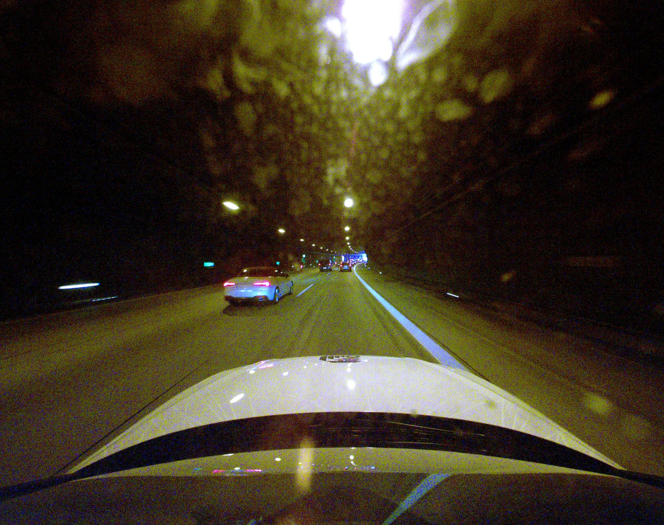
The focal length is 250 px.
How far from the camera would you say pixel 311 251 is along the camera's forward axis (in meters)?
70.1

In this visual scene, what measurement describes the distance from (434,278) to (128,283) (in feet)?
53.4

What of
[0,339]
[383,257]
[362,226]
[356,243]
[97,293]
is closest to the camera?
[0,339]

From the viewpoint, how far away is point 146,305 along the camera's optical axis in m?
9.14

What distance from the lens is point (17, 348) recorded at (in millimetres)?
4653

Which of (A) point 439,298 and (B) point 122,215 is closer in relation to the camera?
(A) point 439,298

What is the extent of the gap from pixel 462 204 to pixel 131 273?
1634 centimetres

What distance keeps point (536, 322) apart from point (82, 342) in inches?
374

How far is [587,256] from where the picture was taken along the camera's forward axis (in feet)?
17.4

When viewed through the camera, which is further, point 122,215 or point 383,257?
point 383,257

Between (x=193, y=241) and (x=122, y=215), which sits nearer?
(x=122, y=215)

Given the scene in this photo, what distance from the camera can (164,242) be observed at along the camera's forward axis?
15.3 m

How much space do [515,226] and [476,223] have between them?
2193mm

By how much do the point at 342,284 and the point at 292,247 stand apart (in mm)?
34755

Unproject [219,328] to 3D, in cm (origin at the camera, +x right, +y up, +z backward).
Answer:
(-274, -156, -581)

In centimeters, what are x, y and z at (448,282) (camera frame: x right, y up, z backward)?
(561, -104, -1248)

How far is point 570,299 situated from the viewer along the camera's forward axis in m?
5.76

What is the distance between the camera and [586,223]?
5.31 meters

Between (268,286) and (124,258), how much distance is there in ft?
30.7

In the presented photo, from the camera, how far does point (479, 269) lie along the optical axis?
948 cm

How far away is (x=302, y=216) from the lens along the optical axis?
19.3 meters

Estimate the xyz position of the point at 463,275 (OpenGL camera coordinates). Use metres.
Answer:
(5.53, -0.61, -10.85)

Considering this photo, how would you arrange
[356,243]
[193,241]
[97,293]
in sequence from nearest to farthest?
[97,293] < [193,241] < [356,243]
